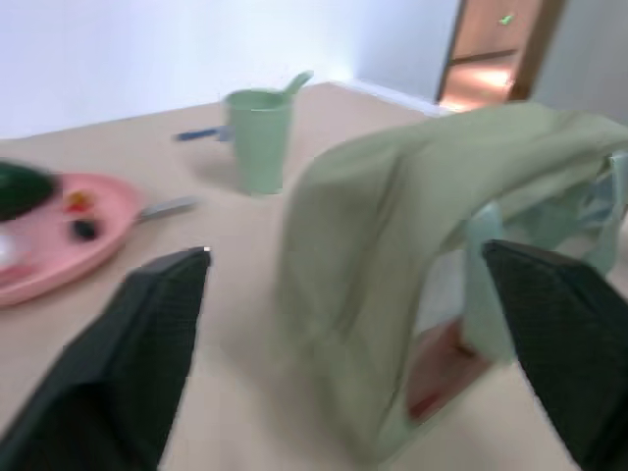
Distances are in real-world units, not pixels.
The distance of the spot at pixel [124, 206] from the spot at pixel [36, 170] is about 9.1 cm.
Of the pair the spot at pixel [151, 315] and the spot at pixel [399, 97], the one farther out is the spot at pixel [399, 97].
The spot at pixel [406, 328] lies at roughly 14.9 cm from the camera.
